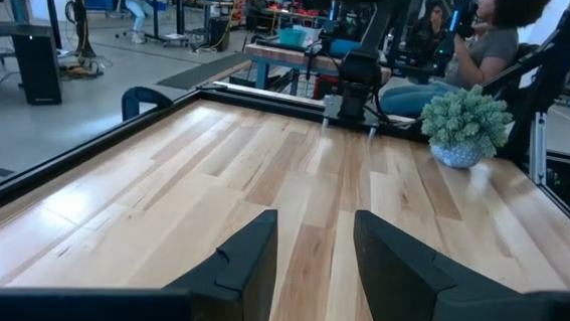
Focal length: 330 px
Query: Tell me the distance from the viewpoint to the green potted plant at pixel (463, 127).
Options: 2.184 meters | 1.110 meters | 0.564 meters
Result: 0.564 meters
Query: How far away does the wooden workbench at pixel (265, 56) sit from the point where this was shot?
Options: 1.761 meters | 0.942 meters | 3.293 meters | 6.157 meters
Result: 1.761 meters
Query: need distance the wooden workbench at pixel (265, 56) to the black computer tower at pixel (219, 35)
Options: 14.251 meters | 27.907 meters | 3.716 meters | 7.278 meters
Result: 3.716 meters
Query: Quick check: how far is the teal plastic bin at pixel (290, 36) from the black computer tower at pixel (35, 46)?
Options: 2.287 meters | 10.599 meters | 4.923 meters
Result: 2.287 meters
